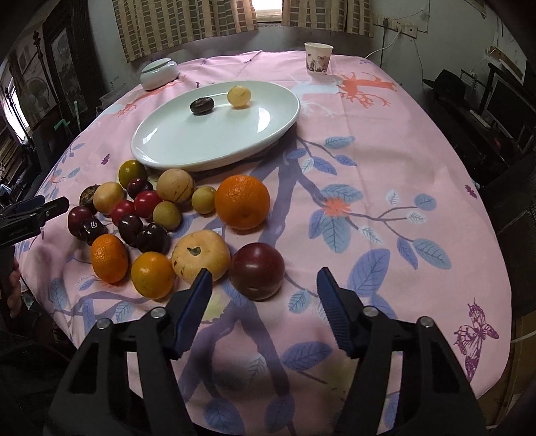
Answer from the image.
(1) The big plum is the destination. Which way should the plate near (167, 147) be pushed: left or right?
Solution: right
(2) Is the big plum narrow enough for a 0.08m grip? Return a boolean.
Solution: true
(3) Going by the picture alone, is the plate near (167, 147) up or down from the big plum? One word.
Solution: up
